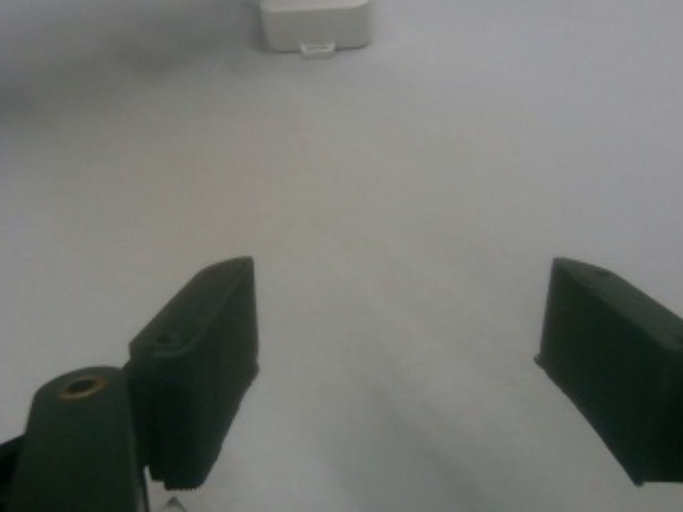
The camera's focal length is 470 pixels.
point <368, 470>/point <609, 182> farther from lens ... point <609, 182>
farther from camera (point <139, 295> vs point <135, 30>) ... point <135, 30>
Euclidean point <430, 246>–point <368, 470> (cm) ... 9.7
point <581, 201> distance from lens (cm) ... 21.7
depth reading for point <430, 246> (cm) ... 20.6
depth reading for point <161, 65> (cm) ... 30.8
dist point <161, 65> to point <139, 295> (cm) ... 18.1
